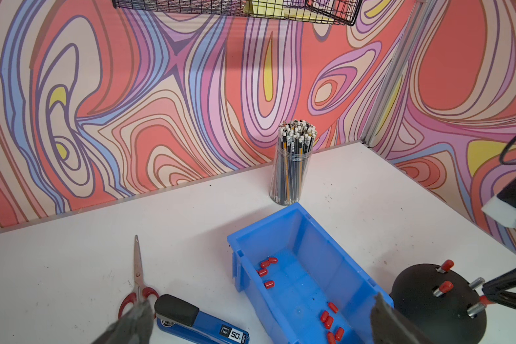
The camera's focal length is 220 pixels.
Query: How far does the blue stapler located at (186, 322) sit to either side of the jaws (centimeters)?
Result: 10.3 centimeters left
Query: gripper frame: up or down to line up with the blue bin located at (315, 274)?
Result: down
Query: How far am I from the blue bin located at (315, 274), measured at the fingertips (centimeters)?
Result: ~36.7 centimeters
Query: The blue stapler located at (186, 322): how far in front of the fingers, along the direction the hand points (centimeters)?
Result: ~13.7 centimeters
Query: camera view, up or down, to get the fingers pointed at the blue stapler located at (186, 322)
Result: down
